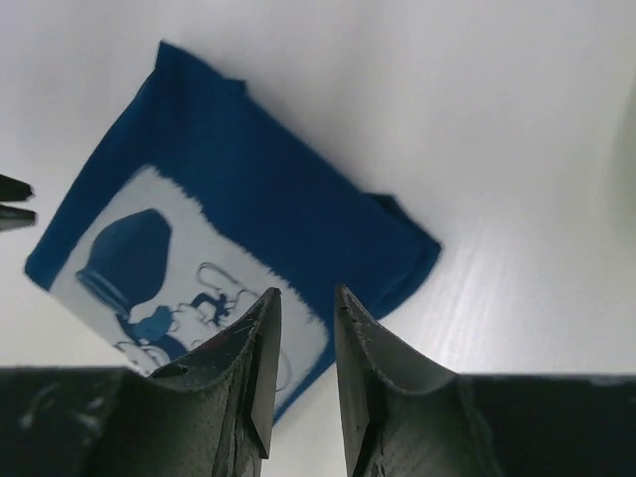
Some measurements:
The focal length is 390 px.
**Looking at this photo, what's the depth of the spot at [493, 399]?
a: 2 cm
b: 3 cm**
b

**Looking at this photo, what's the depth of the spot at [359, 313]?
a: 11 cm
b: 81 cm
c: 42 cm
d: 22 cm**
a

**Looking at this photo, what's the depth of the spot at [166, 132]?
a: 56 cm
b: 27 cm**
b

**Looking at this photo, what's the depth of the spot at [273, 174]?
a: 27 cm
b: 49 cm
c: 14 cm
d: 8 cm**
a

